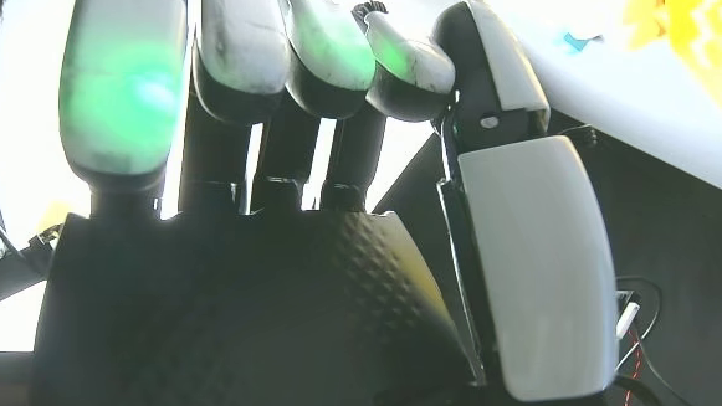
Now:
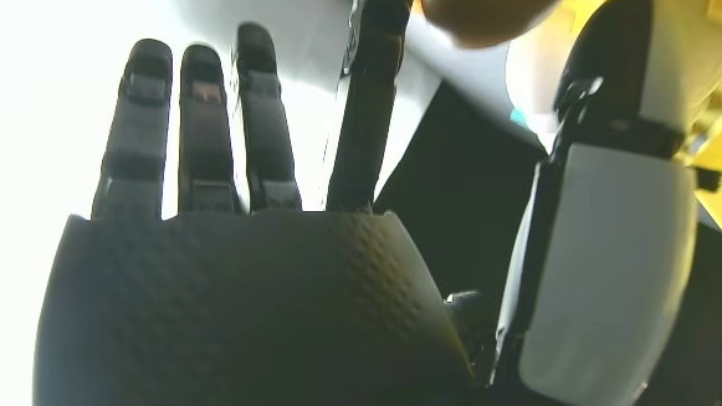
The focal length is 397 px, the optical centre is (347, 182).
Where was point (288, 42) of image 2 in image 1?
out of view
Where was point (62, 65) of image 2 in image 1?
out of view
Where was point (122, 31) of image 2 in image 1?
out of view
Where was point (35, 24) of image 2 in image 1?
out of view
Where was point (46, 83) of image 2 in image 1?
out of view
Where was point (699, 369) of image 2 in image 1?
out of view
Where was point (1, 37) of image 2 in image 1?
out of view
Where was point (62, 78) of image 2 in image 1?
out of view
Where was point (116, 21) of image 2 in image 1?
out of view
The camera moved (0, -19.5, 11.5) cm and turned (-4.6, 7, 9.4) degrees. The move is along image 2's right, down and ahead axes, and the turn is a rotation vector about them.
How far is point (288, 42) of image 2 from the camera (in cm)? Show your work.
Match in image 1: out of view, so can't triangulate
Estimated depth ≈ 36.4 cm
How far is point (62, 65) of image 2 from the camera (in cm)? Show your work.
Match in image 1: out of view, so can't triangulate
Estimated depth ≈ 25.9 cm
